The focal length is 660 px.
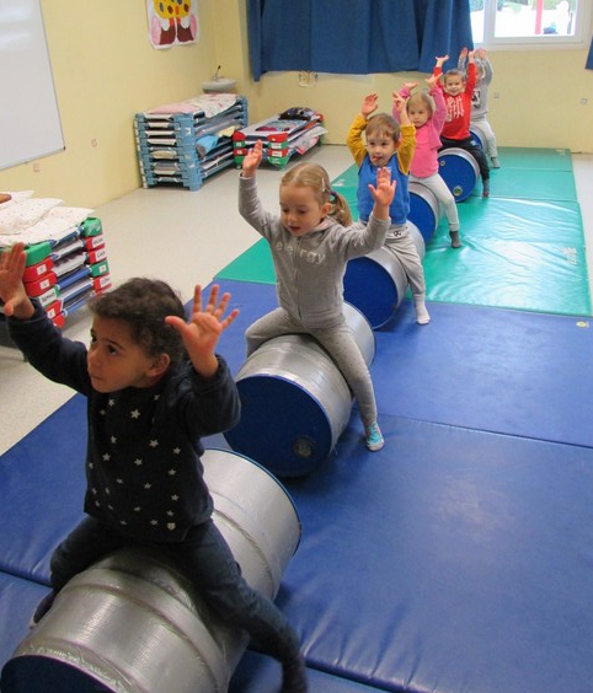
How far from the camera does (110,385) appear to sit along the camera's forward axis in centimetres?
135

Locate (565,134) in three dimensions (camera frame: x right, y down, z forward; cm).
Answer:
(299, -236, 728)

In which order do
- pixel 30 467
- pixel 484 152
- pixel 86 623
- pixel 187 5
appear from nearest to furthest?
1. pixel 86 623
2. pixel 30 467
3. pixel 484 152
4. pixel 187 5

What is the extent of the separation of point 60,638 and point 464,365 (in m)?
2.28

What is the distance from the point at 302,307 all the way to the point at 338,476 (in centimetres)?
66

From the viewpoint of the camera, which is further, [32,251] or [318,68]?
[318,68]

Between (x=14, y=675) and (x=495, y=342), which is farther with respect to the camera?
(x=495, y=342)

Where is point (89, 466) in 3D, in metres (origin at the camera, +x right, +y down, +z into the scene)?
(-0.47, 0.27, 1.51)

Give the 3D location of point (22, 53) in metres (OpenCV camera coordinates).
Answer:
(-2.04, -2.19, 4.88)

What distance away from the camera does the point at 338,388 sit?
2509 mm

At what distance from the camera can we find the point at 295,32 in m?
7.51

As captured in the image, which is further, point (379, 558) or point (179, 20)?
point (179, 20)

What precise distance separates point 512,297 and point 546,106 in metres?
4.35

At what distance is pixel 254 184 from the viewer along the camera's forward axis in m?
2.48

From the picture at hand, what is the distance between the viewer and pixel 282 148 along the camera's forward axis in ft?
22.3

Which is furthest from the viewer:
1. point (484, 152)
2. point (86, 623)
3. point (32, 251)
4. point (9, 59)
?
point (484, 152)

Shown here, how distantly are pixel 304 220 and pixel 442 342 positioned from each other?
1353mm

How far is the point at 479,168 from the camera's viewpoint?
561cm

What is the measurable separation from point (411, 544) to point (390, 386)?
3.24 feet

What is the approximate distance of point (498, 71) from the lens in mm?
7183

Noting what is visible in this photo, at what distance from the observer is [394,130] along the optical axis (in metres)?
3.30

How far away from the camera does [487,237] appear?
4.81m

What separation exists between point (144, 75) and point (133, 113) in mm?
420
